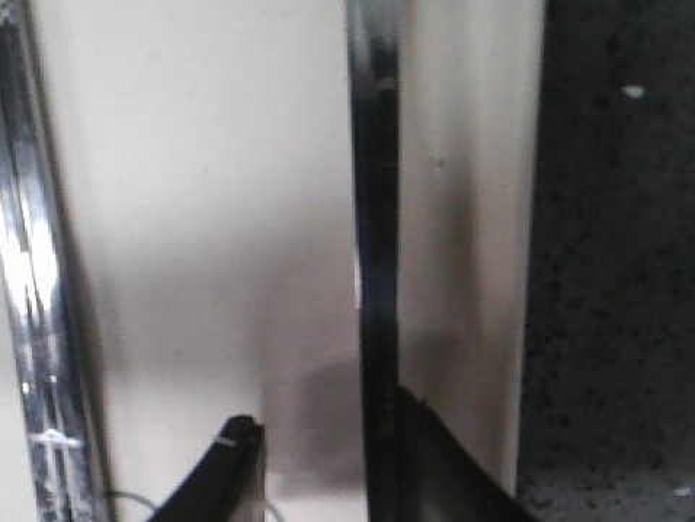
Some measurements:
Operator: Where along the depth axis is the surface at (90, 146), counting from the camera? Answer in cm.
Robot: 11.6 centimetres
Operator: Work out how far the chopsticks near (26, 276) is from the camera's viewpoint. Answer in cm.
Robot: 12.1 centimetres
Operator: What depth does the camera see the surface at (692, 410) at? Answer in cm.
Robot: 13.2 centimetres
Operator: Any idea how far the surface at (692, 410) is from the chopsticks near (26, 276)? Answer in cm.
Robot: 12.0 centimetres
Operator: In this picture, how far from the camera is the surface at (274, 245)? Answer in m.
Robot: 0.121 metres
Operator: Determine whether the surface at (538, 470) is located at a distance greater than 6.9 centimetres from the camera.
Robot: yes
